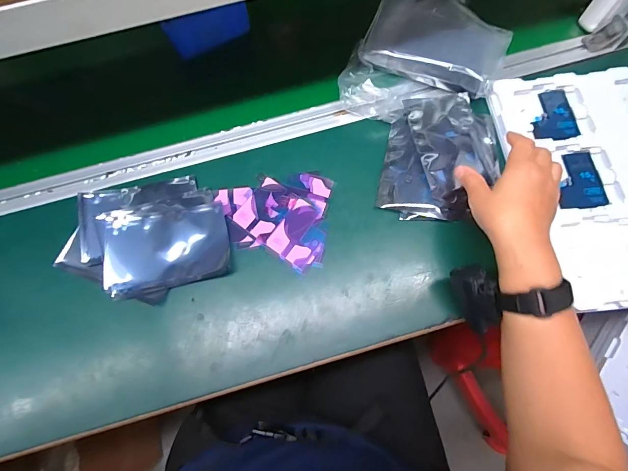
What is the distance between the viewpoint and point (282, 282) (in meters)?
0.402

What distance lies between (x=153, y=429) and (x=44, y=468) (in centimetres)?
32.3

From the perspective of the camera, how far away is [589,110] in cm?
44.0

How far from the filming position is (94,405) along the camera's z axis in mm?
704

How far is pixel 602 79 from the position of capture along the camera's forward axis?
453 mm

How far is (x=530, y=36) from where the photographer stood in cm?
62.6

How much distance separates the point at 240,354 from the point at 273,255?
0.395ft

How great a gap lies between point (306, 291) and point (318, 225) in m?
0.086

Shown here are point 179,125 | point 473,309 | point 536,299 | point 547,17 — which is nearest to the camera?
point 536,299

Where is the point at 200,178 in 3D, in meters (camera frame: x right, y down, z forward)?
(-0.154, -0.078, 0.444)

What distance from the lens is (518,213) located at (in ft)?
1.031

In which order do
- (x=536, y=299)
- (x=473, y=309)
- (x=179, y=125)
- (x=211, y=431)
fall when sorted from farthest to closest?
1. (x=179, y=125)
2. (x=211, y=431)
3. (x=473, y=309)
4. (x=536, y=299)

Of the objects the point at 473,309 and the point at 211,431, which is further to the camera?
the point at 211,431

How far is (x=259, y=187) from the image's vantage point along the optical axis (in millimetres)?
438

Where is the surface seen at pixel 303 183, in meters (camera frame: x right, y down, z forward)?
(-0.015, -0.070, 0.439)

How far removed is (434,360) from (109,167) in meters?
0.928

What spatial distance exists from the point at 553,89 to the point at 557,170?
18.9cm

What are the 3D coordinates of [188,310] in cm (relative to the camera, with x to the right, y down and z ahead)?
(-15.1, 9.1, 39.7)

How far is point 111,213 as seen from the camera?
0.407 metres

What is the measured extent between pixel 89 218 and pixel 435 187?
43.6cm

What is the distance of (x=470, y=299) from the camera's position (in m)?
0.343

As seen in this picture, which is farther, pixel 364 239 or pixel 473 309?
pixel 364 239

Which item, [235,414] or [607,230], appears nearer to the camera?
[607,230]
